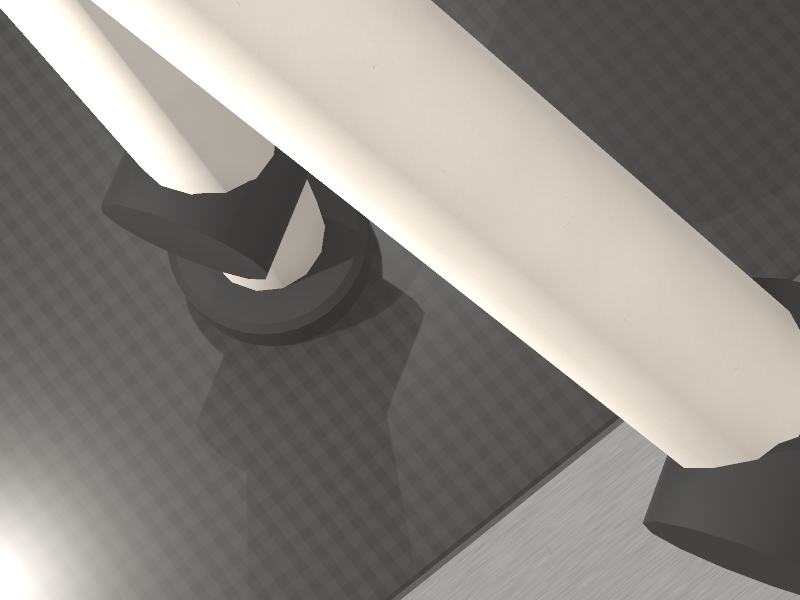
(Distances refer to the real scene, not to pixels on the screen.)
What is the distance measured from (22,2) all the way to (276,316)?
33.5 cm

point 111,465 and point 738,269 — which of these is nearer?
point 738,269

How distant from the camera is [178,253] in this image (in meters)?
0.775

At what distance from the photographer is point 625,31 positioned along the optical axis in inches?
36.05

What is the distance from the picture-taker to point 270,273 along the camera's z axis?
0.836 metres

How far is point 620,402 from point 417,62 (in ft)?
0.391

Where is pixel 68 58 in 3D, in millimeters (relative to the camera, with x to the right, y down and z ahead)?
(-103, -75, 585)

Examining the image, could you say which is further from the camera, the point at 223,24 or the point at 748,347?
the point at 748,347

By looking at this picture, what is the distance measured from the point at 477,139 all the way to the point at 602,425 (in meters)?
0.416

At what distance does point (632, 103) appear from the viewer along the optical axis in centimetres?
90.7

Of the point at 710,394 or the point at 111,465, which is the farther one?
the point at 111,465

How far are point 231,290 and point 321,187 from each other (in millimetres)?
63

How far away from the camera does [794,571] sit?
53.5 cm

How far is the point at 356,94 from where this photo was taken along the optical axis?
0.463 m

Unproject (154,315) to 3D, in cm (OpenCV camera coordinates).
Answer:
(-11.7, 0.7, 90.2)

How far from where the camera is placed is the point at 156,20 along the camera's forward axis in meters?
0.452

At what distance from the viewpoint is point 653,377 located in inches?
20.17

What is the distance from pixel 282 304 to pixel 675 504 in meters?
0.352

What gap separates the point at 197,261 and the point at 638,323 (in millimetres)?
311

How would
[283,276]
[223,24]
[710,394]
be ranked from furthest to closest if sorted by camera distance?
[283,276] > [710,394] > [223,24]

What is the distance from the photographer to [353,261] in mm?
864

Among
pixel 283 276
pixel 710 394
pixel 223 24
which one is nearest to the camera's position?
pixel 223 24

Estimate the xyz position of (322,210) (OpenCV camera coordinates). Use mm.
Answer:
(-36, -41, 871)
